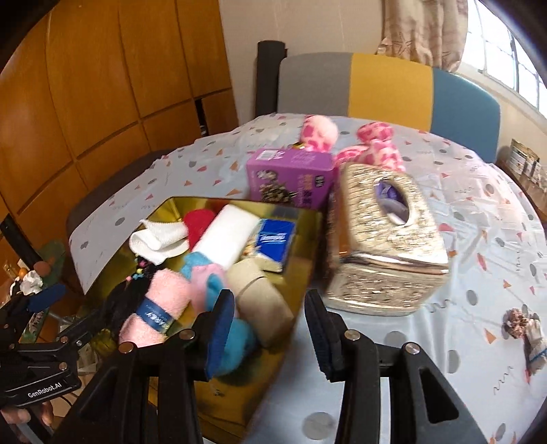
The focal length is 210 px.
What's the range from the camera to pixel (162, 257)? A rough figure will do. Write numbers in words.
Ten inches

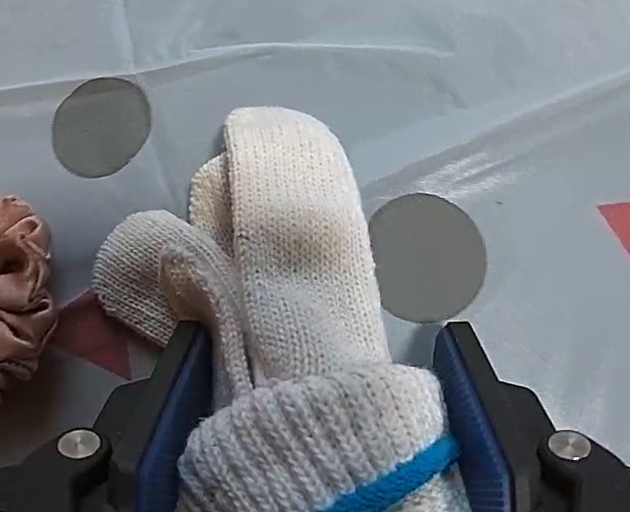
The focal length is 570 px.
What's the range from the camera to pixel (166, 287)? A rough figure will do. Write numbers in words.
Five inches

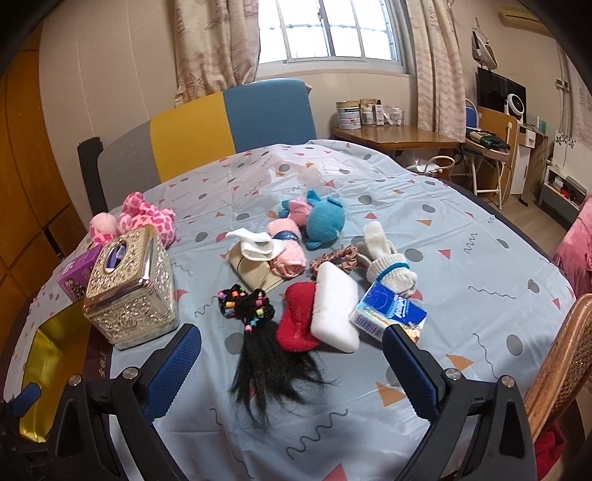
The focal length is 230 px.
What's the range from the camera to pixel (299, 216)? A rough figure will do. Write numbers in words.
Fifteen inches

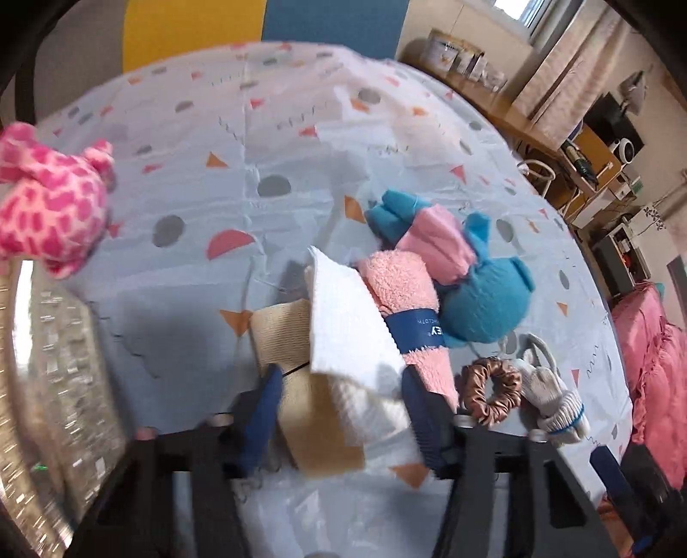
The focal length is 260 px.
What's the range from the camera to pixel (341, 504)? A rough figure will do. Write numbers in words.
Five inches

